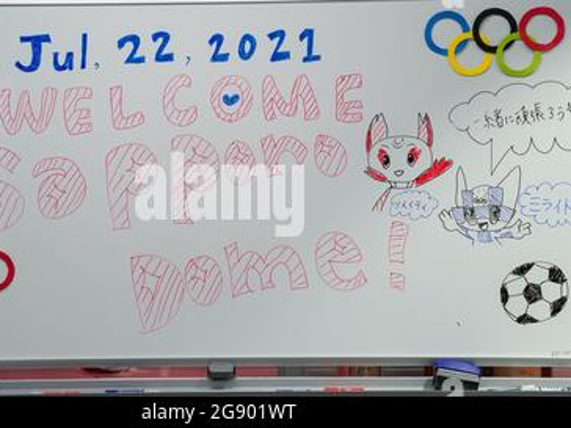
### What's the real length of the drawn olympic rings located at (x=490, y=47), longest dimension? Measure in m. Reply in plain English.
Roughly 0.34 meters.

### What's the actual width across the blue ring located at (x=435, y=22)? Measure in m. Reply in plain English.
Just about 0.11 meters.

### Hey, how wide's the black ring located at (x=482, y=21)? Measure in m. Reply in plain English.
Maybe 0.11 meters.

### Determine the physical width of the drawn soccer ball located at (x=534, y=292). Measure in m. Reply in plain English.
Around 0.17 meters, I'd say.

